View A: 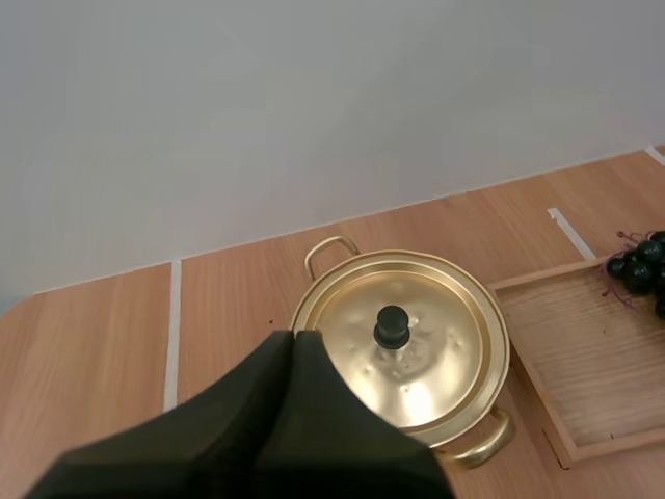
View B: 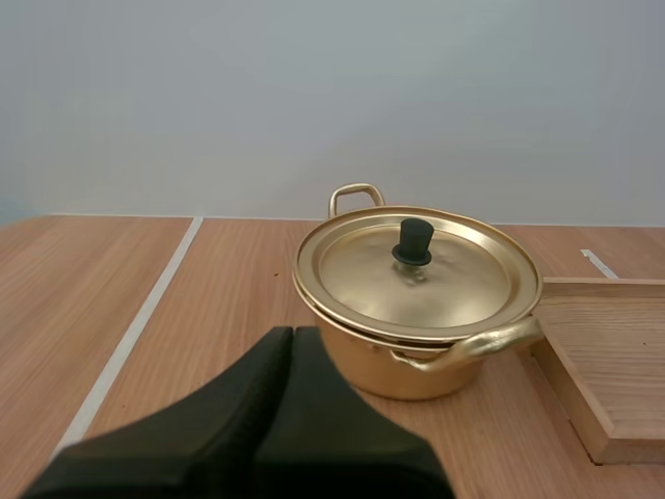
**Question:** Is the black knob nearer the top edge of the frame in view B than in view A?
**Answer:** yes

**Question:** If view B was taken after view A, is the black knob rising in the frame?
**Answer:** yes

